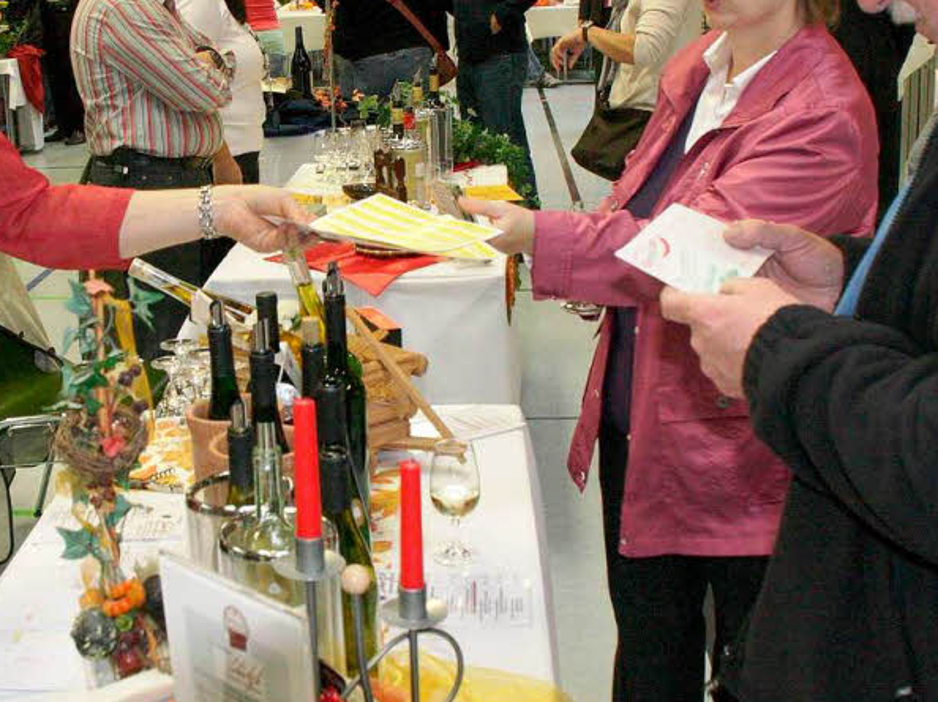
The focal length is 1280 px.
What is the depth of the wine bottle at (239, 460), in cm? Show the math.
Edges: (241, 399), (240, 508)
Physical span ≈ 10.5 cm
Span in pixels = √((241 − 240)² + (508 − 399)²) = 109 px
Distance = focal length × physical span ÷ span in pixels = 1280 × 10.5 ÷ 109 = 123.3 cm
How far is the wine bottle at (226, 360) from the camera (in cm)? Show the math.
Edges: (220, 301), (222, 421)
Physical span ≈ 16.6 cm
Span in pixels = √((222 − 220)² + (421 − 301)²) = 120 px
Distance = focal length × physical span ÷ span in pixels = 1280 × 16.6 ÷ 120 = 177.1 cm
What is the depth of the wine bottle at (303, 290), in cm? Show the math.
Edges: (294, 247), (314, 324)
Physical span ≈ 12.7 cm
Span in pixels = √((314 − 294)² + (324 − 247)²) = 80 px
Distance = focal length × physical span ÷ span in pixels = 1280 × 12.7 ÷ 80 = 203.2 cm
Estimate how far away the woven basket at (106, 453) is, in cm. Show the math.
Edges: (53, 443), (147, 443)
Physical span ≈ 10.4 cm
Span in pixels = 147 − 53 = 94 px
Distance = focal length × physical span ÷ span in pixels = 1280 × 10.4 ÷ 94 = 141.6 cm
